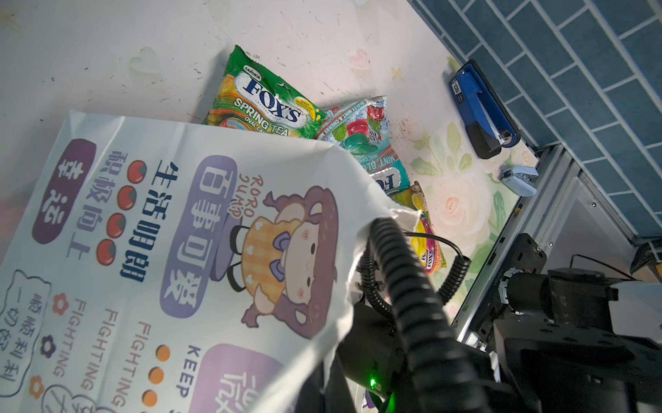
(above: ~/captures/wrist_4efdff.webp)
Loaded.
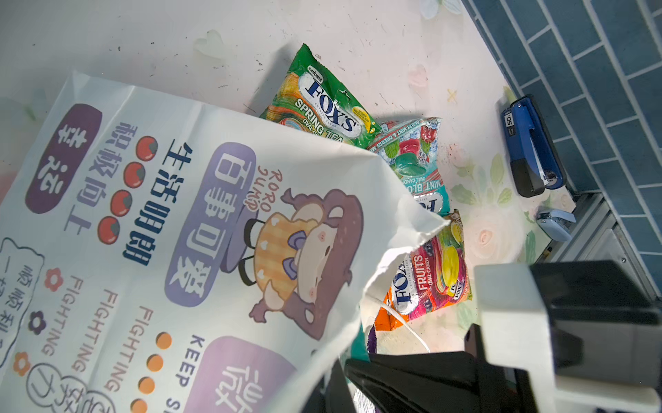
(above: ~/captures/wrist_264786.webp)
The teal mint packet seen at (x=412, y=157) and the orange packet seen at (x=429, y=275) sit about six inches from each other.
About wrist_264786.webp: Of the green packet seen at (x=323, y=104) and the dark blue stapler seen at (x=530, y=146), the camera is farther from the dark blue stapler.
